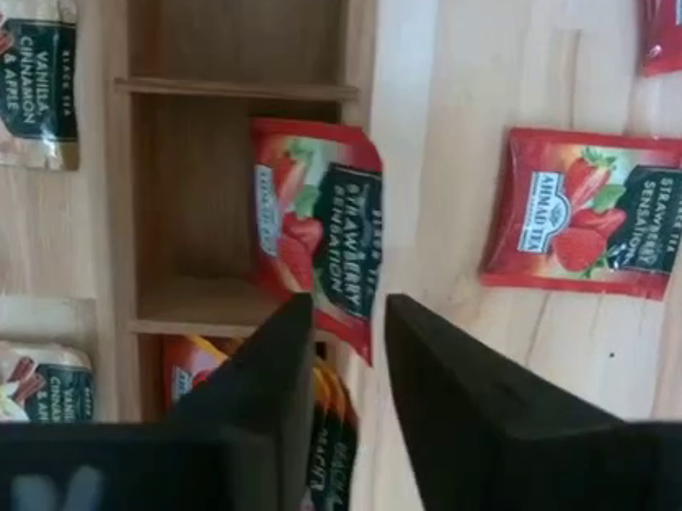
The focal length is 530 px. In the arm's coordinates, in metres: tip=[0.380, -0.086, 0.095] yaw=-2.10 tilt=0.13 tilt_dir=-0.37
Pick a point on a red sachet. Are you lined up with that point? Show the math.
Red sachet: pixel (318, 229)
Going straight down, the gripper lands at: (339, 252)
Offset right in the image ~ -0.006 m
Offset up in the image ~ 0.004 m
Image right, in the arm's axes = (cos(yaw), sin(yaw)) = (cos(-2.10), sin(-2.10)) = (-0.505, -0.863)
Image up, in the arm's axes = (-sin(yaw), cos(yaw)) = (0.863, -0.505)
Move = offset right * image right + offset up * image up = -0.006 * (-0.505, -0.863) + 0.004 * (0.863, -0.505) = (0.006, 0.003) m
New position = tip + move = (0.380, -0.086) + (0.006, 0.003) = (0.386, -0.083) m
Distance to move = sqrt(0.006**2 + 0.003**2) = 0.007 m
Lined up (within 0.02 m)? 0.007 < 0.02, so yes
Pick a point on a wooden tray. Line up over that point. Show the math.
Wooden tray: pixel (116, 203)
Going straight down, the gripper lands at: (339, 252)
Offset right in the image ~ -0.068 m
Offset up in the image ~ 0.011 m
Image right, in the arm's axes = (cos(yaw), sin(yaw)) = (cos(-2.10), sin(-2.10)) = (-0.505, -0.863)
Image up, in the arm's axes = (-sin(yaw), cos(yaw)) = (0.863, -0.505)
Move = offset right * image right + offset up * image up = -0.068 * (-0.505, -0.863) + 0.011 * (0.863, -0.505) = (0.044, 0.053) m
New position = tip + move = (0.380, -0.086) + (0.044, 0.053) = (0.424, -0.033) m
Distance to move = sqrt(0.044**2 + 0.053**2) = 0.069 m
Lined up to begin with (within 0.02 m)? 0.069 >= 0.02, so no
